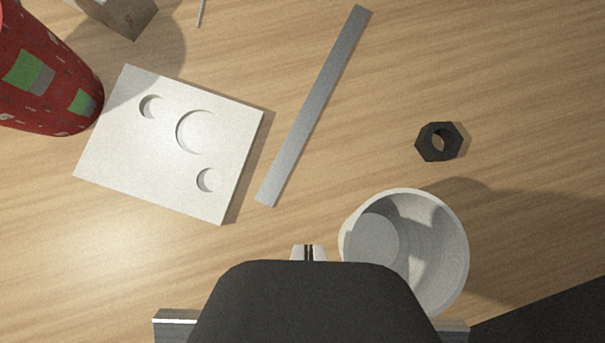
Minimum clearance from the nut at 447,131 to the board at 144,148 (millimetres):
135 millimetres
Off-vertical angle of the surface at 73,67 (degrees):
3 degrees
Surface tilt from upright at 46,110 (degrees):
3 degrees
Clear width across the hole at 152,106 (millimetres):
21 millimetres
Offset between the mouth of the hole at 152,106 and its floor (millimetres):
8 millimetres
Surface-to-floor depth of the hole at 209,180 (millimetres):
7 millimetres
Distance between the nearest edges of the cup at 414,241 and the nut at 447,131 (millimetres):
57 millimetres
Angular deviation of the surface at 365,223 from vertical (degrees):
90 degrees
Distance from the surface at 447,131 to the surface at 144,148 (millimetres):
252 millimetres
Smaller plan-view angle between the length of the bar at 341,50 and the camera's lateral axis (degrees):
64 degrees
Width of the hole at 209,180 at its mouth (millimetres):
20 millimetres
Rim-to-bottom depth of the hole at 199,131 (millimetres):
6 millimetres
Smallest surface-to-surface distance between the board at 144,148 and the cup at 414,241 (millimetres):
90 millimetres
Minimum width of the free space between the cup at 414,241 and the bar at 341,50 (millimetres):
58 millimetres
